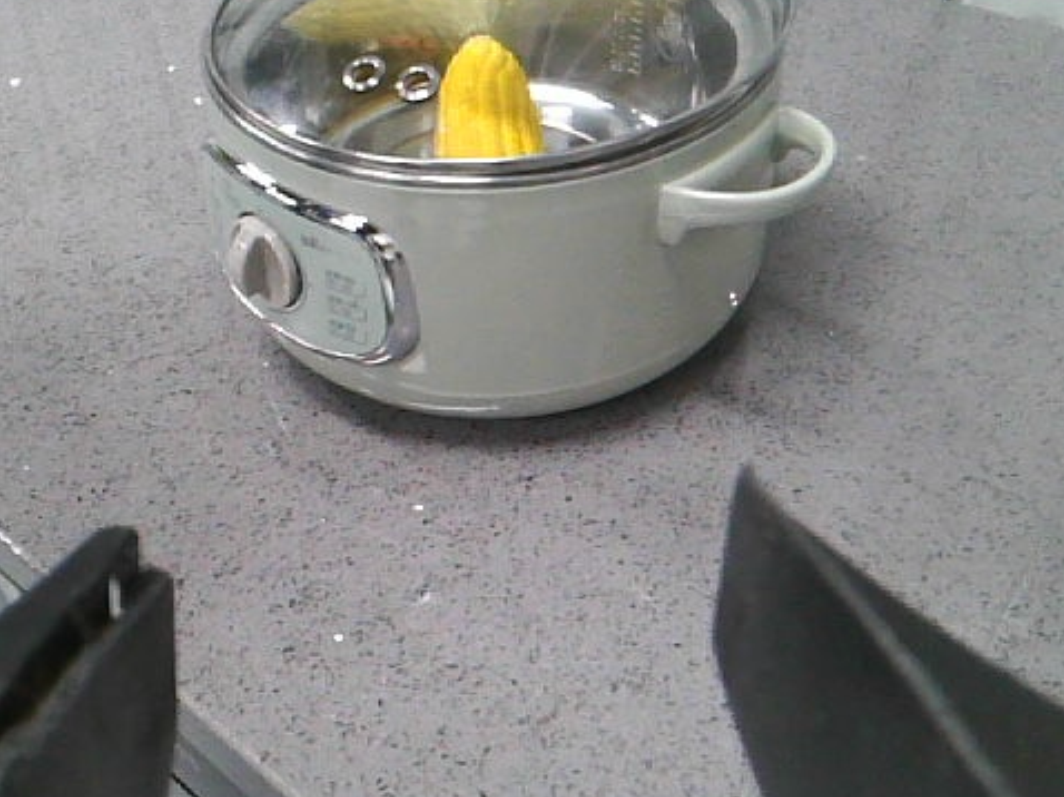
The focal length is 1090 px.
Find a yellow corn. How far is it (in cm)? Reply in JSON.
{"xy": [490, 121], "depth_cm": 47.7}
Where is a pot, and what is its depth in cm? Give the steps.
Pixel: (450, 283)
Opposite edges: (212, 216), (778, 56)
Span in the image = √((778 - 212)² + (216 - 56)²) = 588 px
Physical span ≈ 22.6 cm
Distance from the camera = focal length × physical span / span in the image = 1090 × 22.6 / 588 = 41.9 cm
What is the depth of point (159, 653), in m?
0.11
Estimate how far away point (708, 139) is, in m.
0.38
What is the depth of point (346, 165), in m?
0.38
